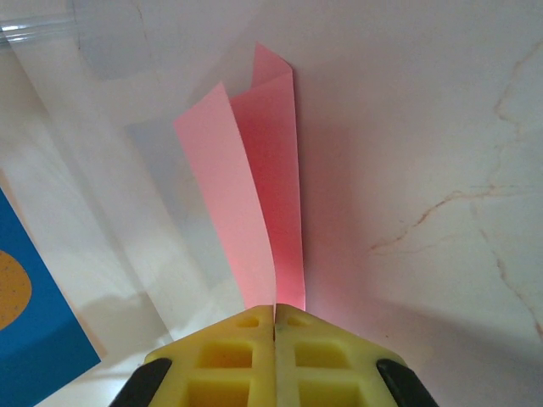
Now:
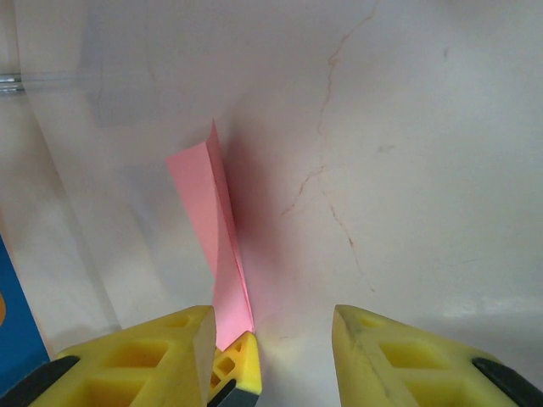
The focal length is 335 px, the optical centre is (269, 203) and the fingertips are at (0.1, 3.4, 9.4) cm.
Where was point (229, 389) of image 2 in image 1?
out of view
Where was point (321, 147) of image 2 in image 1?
[499, 150]
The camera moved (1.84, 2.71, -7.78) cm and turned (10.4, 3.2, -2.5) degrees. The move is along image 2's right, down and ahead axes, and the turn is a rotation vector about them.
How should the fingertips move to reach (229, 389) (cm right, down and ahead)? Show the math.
Match in image 1: out of view, so can't triangulate
Depth by eye ≈ 20.4 cm
Right of the camera ≈ -2.5 cm
Down from the camera ≈ 11.5 cm
Offset = (right, down, depth) - fingertips = (-2.5, 11.5, 20.4) - (0.1, 3.4, 9.4) = (-2.6, 8.1, 11.0) cm
Would closing now pinch that exact spot? no
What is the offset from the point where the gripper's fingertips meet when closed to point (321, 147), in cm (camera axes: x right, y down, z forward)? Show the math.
Match in image 1: (499, 150)
Lens distortion: small
Corrected for the turn = (499, 150) rotated by (-10.4, -3.2, 2.5) degrees = (471, 221)
Disparity in x = 471 - 321 = 150 px
Pixels from centre = 471 - 269 = 202 px
Depth = (focal length · move right - pixels from centre · move ahead) / disparity = (335 · 1.84 - 202 · (-7.78)) / 150 = (616.4 - (-1571.56)) / 150 = 2187.96 / 150 = 14.6 cm
Right of the camera = (x - centre x) · depth / focal length = (321 - 269) · 14.6 / 335 = 2.3 cm
Down from the camera = (y - centre y) · depth / focal length = (147 - 203) · 14.6 / 335 = -2.4 cm
Offset = (right, down, depth) - fingertips = (2.3, -2.4, 14.6) - (0.1, 3.4, 9.4) = (2.2, -5.8, 5.2) cm
Would closing now pinch that exact spot? no
